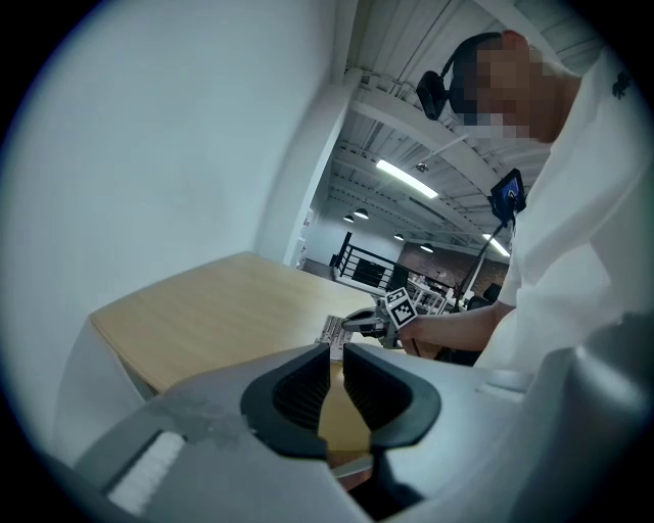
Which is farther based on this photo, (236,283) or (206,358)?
(236,283)

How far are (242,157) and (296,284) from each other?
2.403 feet

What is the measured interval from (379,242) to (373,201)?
1.268 metres

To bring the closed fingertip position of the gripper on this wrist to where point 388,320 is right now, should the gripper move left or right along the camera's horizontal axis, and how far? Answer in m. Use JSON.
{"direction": "right", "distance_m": 0.147}

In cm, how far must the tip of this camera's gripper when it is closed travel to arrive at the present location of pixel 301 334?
42.9

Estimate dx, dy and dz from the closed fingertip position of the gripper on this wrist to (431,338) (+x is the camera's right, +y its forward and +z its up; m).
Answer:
(0.280, 0.252, -0.157)

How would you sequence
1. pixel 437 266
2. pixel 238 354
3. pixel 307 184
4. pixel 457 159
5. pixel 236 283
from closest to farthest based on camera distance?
pixel 238 354 → pixel 236 283 → pixel 307 184 → pixel 457 159 → pixel 437 266

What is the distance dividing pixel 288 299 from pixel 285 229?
0.880 metres

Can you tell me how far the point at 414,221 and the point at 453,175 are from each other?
7.185 ft

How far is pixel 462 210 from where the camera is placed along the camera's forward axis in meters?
3.289

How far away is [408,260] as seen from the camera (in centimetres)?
453.6

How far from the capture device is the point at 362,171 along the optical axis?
3.541 m

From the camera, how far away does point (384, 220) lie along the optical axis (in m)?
4.479

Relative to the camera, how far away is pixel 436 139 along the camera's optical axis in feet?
4.776

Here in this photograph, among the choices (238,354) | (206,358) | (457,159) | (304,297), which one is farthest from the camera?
(457,159)

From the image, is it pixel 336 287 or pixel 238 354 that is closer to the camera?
pixel 238 354

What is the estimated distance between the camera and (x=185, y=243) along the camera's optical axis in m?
0.478

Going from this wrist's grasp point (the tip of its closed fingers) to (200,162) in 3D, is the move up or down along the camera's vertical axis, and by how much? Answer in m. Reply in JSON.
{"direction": "up", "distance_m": 0.418}

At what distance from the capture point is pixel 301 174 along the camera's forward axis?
1.278m

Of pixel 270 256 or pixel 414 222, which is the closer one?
pixel 270 256

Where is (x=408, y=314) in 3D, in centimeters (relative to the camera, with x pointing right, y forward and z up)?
(20.8, 36.9, -13.2)

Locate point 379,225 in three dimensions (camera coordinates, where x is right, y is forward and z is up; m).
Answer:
(1.548, 4.510, 1.177)

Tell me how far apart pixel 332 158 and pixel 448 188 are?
114.25 inches

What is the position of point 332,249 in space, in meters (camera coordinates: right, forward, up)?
(0.116, 4.731, 0.431)

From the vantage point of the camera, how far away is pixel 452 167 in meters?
2.136

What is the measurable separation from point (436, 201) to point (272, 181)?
13.883ft

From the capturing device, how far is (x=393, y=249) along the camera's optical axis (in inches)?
182.19
